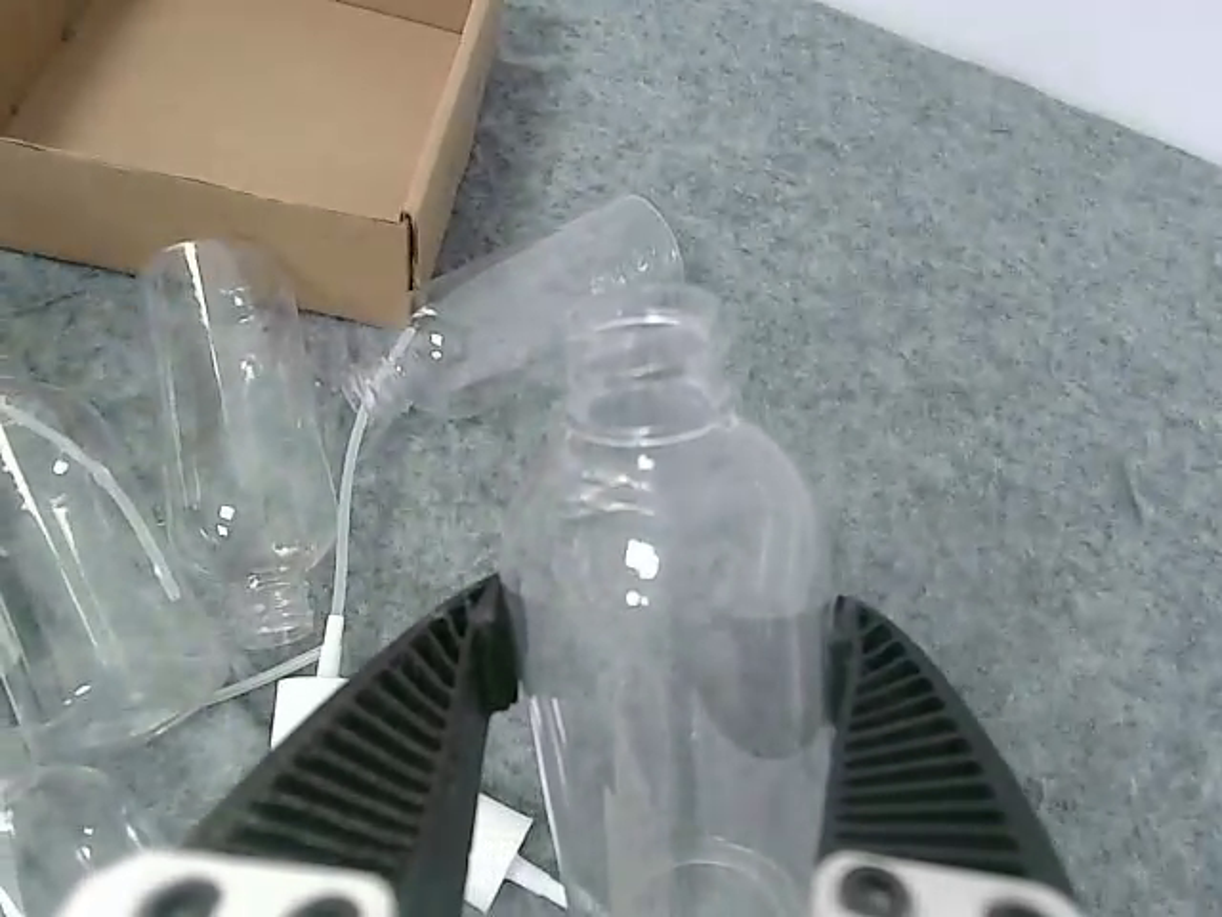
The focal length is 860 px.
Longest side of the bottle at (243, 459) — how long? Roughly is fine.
about 5 inches
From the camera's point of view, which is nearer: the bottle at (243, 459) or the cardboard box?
the bottle
